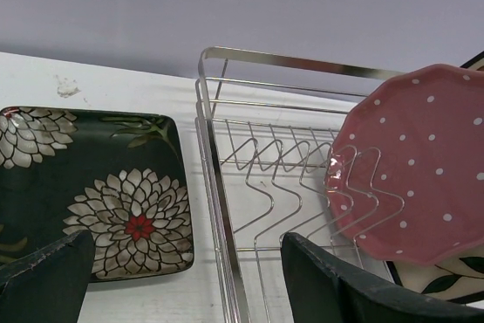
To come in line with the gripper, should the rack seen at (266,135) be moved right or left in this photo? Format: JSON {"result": "left"}
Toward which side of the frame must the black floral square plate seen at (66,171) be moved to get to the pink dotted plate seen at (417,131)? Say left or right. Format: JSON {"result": "right"}
